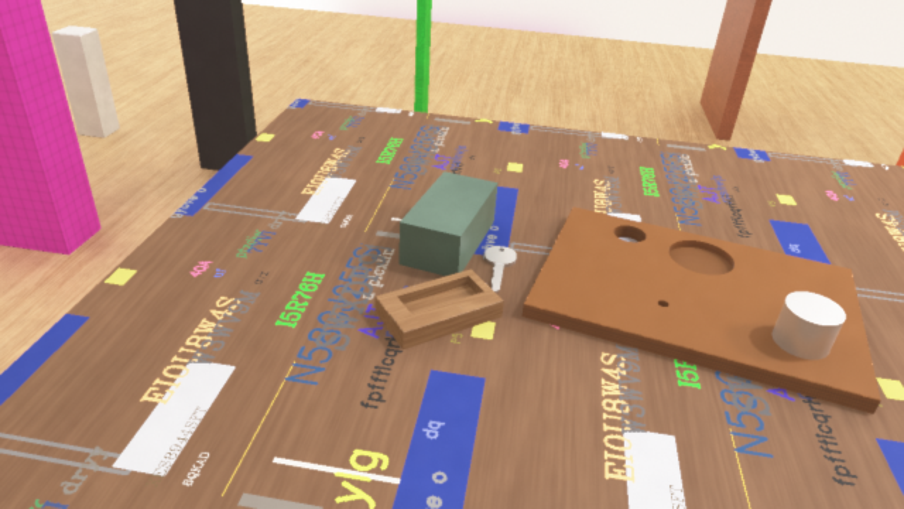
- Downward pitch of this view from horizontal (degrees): 33
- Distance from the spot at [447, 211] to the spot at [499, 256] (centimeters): 4.9
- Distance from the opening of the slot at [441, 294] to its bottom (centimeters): 0.7
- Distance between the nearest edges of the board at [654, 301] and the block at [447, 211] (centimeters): 5.1
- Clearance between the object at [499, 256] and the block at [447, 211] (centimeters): 0.8
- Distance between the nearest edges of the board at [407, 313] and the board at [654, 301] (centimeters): 1.2
